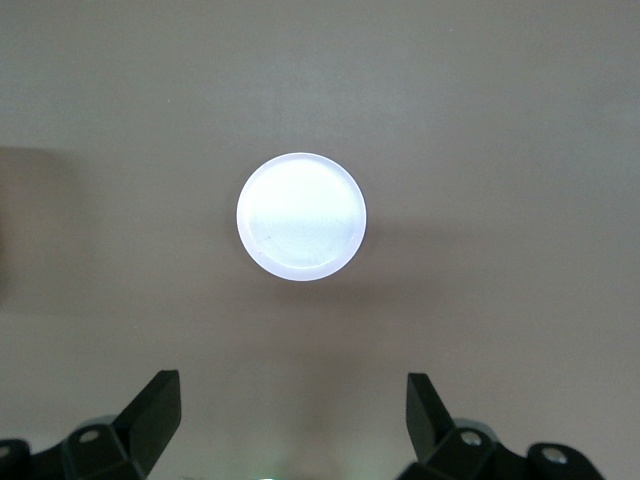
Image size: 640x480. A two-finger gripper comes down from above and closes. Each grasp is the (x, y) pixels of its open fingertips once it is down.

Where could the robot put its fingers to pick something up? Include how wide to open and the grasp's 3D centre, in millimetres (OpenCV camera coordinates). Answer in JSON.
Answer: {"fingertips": [[338, 235], [364, 248]], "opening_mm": 42, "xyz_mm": [43, 0, 572]}

